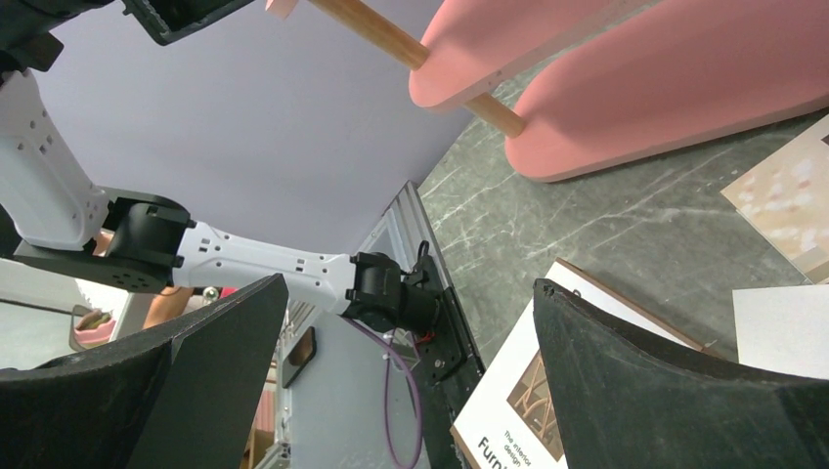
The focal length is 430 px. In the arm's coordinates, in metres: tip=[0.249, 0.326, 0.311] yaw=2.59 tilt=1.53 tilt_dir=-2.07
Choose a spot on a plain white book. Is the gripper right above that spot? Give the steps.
Plain white book: pixel (781, 315)
Where the gripper would land: (741, 416)
Gap right in the picture ~ 0.065 m
Gap up in the picture ~ 0.027 m
Picture right, in the arm's axes = (cos(yaw), sin(yaw)) = (cos(2.59), sin(2.59)) = (-0.852, 0.524)
Picture up, in the arm's axes = (-sin(yaw), cos(yaw)) = (-0.524, -0.852)
Move = gap right * picture right + gap up * picture up = 0.065 * (-0.852, 0.524) + 0.027 * (-0.524, -0.852) = (-0.070, 0.011) m
New position = tip + move = (0.249, 0.326) + (-0.070, 0.011) = (0.179, 0.337) m
Length of the move = sqrt((-0.070)**2 + 0.011**2) = 0.071 m
Lined up (within 0.02 m)? 0.071 >= 0.02, so no
